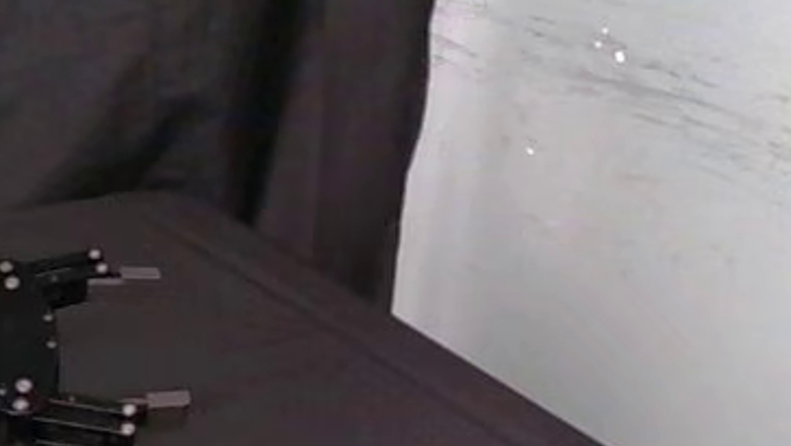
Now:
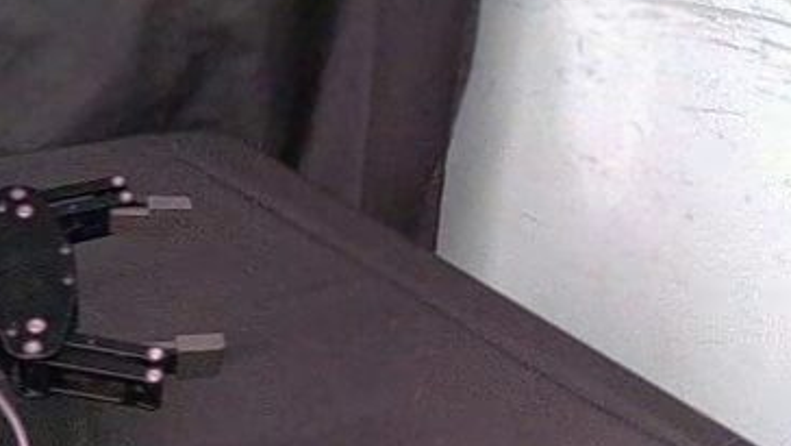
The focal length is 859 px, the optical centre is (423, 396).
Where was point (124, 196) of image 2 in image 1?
[101, 268]
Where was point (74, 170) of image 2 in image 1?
[46, 229]
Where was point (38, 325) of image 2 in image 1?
[25, 385]
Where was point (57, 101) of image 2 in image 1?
[30, 163]
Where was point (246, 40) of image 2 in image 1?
[209, 108]
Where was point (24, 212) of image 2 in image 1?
[12, 283]
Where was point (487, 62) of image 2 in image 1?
[437, 127]
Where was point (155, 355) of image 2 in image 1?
[128, 411]
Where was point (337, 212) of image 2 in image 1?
[295, 270]
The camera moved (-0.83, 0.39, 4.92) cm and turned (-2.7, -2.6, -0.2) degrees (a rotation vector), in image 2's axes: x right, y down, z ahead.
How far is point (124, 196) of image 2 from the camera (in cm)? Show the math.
Match in image 1: (101, 268)
Lens distortion: small
Corrected for the turn = (101, 268) rotated by (2.7, 2.6, 0.2) degrees = (143, 228)
Disparity in y = 228 - 196 = 32 px
Pixels from centre = 228 - 396 = -168 px
Depth = (focal length * move down - pixels from centre * move ahead) / disparity = (859 * 0.39 - (-168) * 4.92) / 32 = (335.01 - (-826.56)) / 32 = 1161.57 / 32 = 36.3 cm
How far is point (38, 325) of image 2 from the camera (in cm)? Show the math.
Match in image 1: (25, 385)
Lens distortion: small
Corrected for the turn = (25, 385) rotated by (2.7, 2.6, 0.2) degrees = (71, 344)
Disparity in x = 71 - 38 = 33 px
Pixels from centre = 71 - 423 = -352 px
Depth = (focal length * move right - pixels from centre * move ahead) / disparity = (859 * (-0.83) - (-352) * 4.92) / 33 = (-712.97 - (-1731.84)) / 33 = 1018.87 / 33 = 30.9 cm
